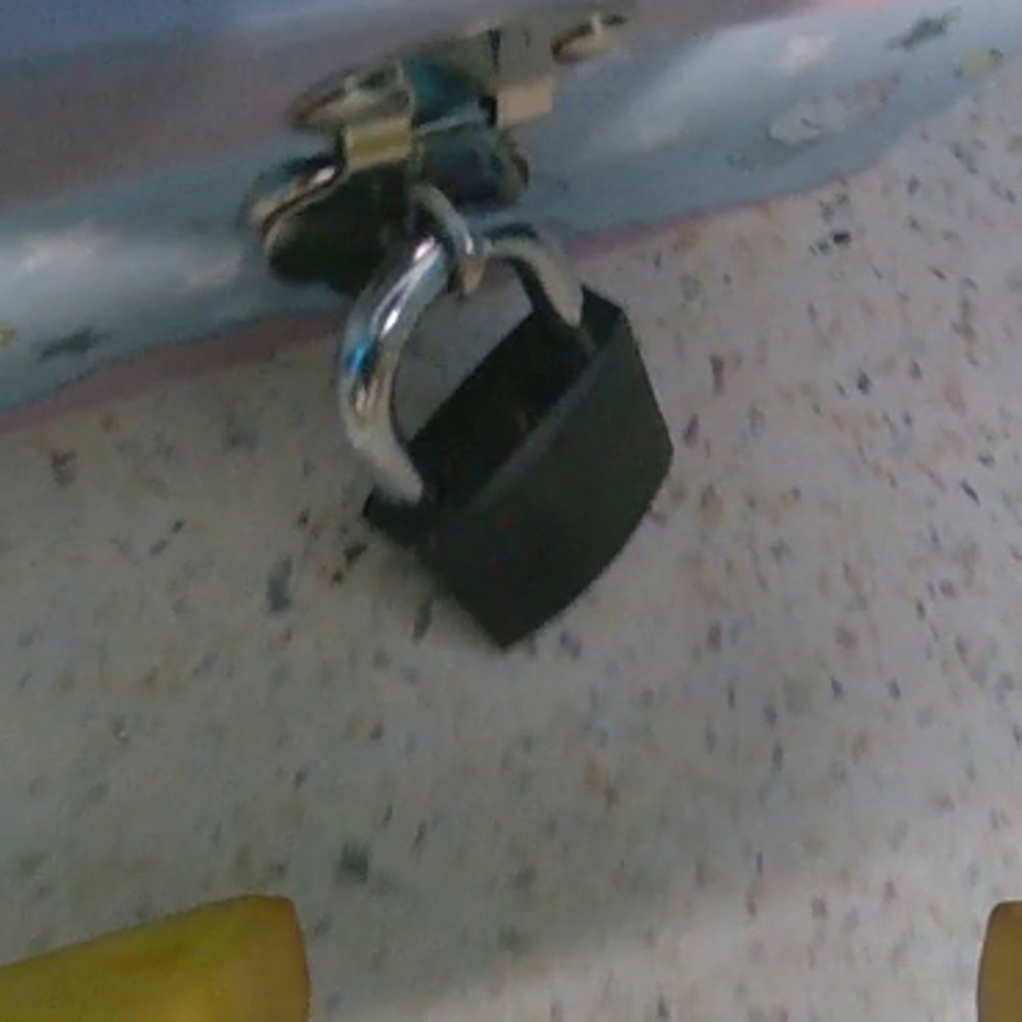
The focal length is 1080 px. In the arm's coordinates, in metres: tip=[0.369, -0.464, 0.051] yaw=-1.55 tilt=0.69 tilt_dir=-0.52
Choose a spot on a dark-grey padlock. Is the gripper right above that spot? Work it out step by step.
Dark-grey padlock: pixel (542, 457)
Spot straight below the gripper: (522, 886)
Gap right in the picture ≈ -0.006 m
Gap up in the picture ≈ 0.045 m
Picture right, in the arm's axes = (cos(yaw), sin(yaw)) = (cos(-1.55), sin(-1.55)) = (0.021, -1.000)
Picture up, in the arm's axes = (-sin(yaw), cos(yaw)) = (1.000, 0.021)
Move = gap right × picture right + gap up × picture up = -0.006 × (0.021, -1.000) + 0.045 × (1.000, 0.021) = (0.045, 0.007) m
Goal = tip + move = (0.369, -0.464) + (0.045, 0.007) = (0.414, -0.457) m
Distance to move = √(0.045² + 0.007²) = 0.046 m
Lined up (within 0.02 m)? 0.046 ≥ 0.02, so no
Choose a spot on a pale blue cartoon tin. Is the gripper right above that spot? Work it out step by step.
Pale blue cartoon tin: pixel (73, 67)
Spot straight below the gripper: (522, 886)
Gap right in the picture ≈ -0.044 m
Gap up in the picture ≈ 0.051 m
Picture right, in the arm's axes = (cos(yaw), sin(yaw)) = (cos(-1.55), sin(-1.55)) = (0.021, -1.000)
Picture up, in the arm's axes = (-sin(yaw), cos(yaw)) = (1.000, 0.021)
Move = gap right × picture right + gap up × picture up = -0.044 × (0.021, -1.000) + 0.051 × (1.000, 0.021) = (0.050, 0.045) m
Goal = tip + move = (0.369, -0.464) + (0.050, 0.045) = (0.419, -0.419) m
Distance to move = √(0.050² + 0.045²) = 0.067 m
Lined up (within 0.02 m)? 0.067 ≥ 0.02, so no
